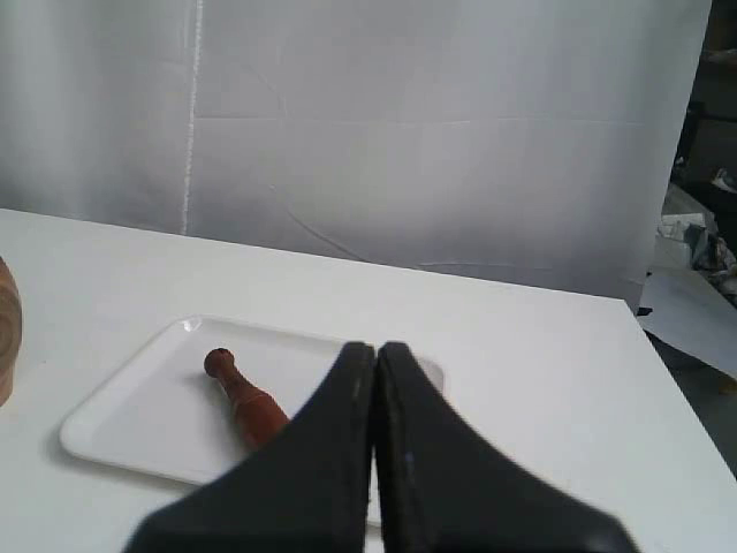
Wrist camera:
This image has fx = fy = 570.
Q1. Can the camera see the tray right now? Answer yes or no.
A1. yes

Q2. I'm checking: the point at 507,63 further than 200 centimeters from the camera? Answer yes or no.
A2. no

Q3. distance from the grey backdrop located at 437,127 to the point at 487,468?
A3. approx. 71.4 centimeters

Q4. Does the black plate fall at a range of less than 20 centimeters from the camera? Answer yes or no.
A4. This photo doesn't show any black plate.

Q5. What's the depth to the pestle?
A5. approx. 42.7 centimeters

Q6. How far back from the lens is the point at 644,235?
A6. approx. 77.4 centimeters

